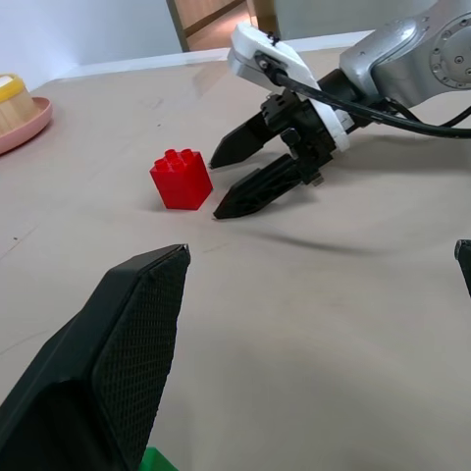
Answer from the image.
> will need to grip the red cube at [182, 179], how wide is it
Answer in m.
0.043 m
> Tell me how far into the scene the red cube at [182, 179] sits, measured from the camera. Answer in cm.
30.3 cm
